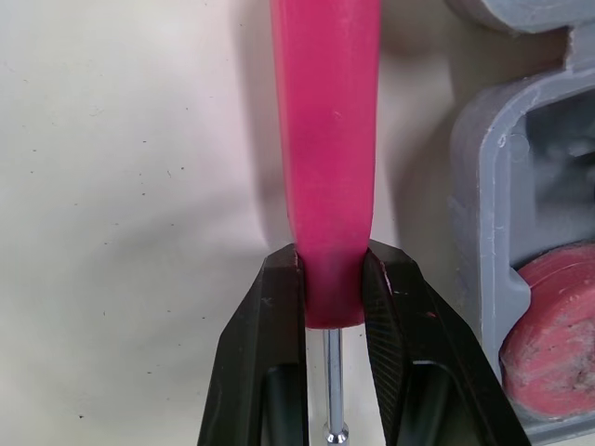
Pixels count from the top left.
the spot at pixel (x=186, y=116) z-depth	8.1 cm
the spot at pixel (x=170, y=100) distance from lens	8.0 cm
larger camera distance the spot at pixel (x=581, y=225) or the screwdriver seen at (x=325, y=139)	the spot at pixel (x=581, y=225)
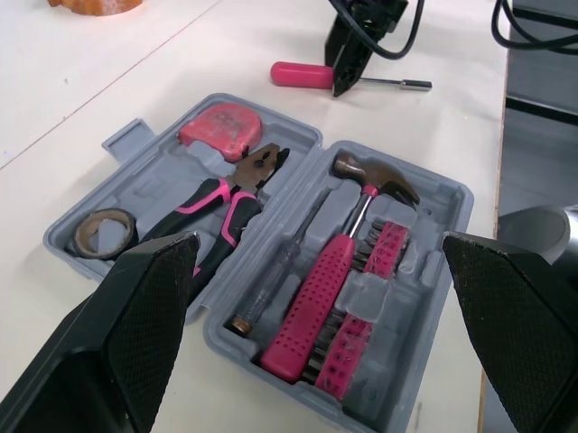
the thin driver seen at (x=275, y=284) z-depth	22.4 cm
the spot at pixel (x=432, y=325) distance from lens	20.7 cm
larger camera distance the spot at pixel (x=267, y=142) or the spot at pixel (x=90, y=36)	the spot at pixel (x=90, y=36)
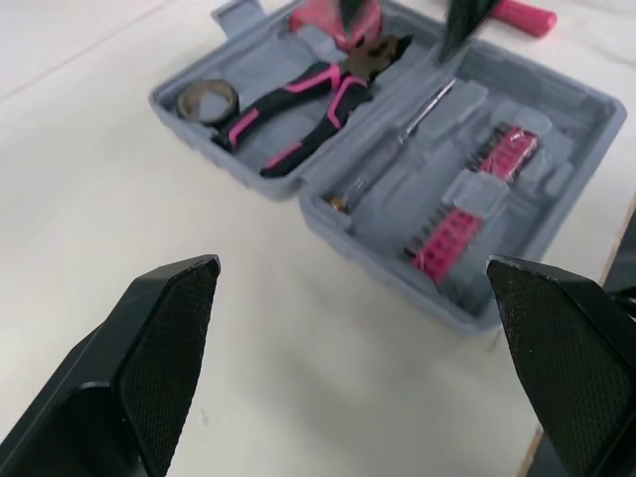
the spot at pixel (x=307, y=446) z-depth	15.8 cm
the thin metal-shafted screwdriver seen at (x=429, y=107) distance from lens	24.8 cm
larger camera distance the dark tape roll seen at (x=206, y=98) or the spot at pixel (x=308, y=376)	the dark tape roll seen at (x=206, y=98)
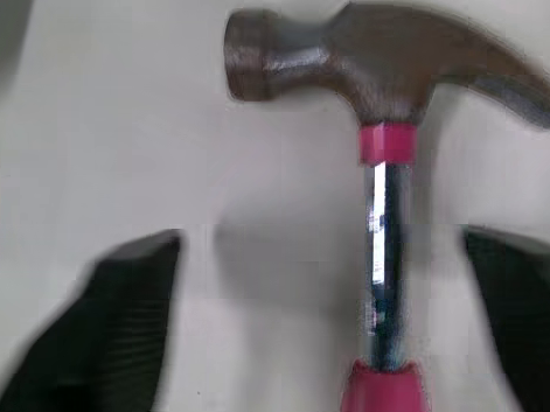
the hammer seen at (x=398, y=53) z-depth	8.8 cm
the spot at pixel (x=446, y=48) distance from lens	8.8 cm
